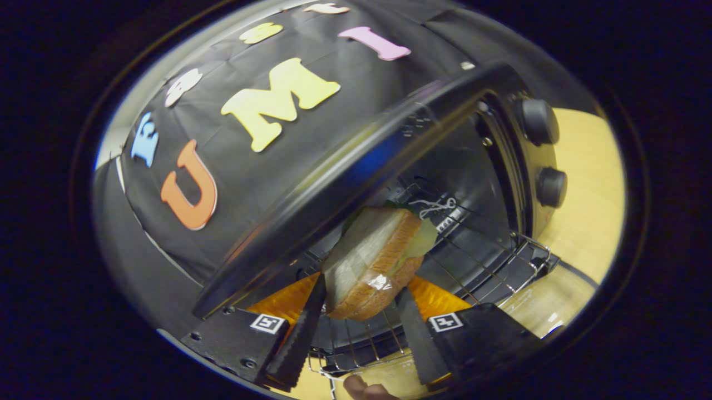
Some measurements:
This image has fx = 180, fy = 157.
- How far away from the viewer does the spot at x=263, y=108 sit (centimeters)? Tell me briefly.
- Approximately 43.5 centimeters.
- What distance is there between the spot at x=313, y=111 and the spot at x=263, y=108 (centimeters)? Tell me briefly.
- It comes to 17.9 centimeters.
- farther from camera: the spot at x=502, y=200 or the spot at x=313, y=111? Tell me briefly.
- The spot at x=313, y=111 lies farther out.
- Guess how far the spot at x=241, y=219 is from the lens. (in centimeters) Tell me briefly.
- Depth: 47.4 centimeters.
